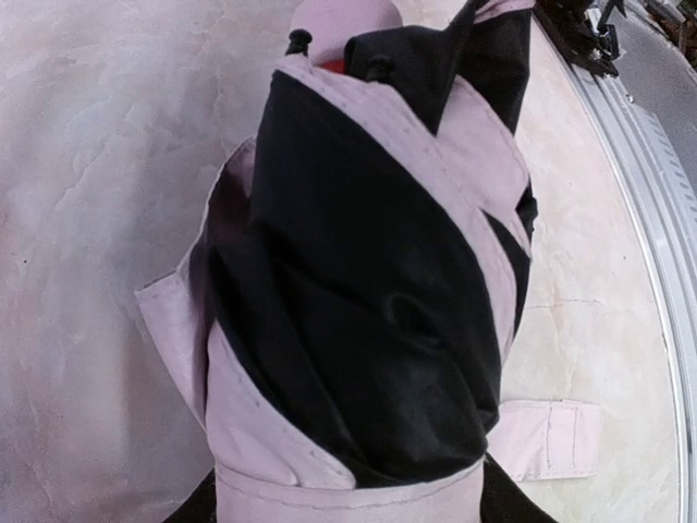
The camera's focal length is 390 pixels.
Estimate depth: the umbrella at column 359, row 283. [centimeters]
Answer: 6.1
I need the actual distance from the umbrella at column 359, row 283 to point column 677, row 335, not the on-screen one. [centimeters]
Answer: 22.0
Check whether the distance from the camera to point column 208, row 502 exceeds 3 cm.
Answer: Yes.
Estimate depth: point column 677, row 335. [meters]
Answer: 0.164
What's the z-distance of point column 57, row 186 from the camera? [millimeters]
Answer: 108
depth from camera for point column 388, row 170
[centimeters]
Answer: 6.1
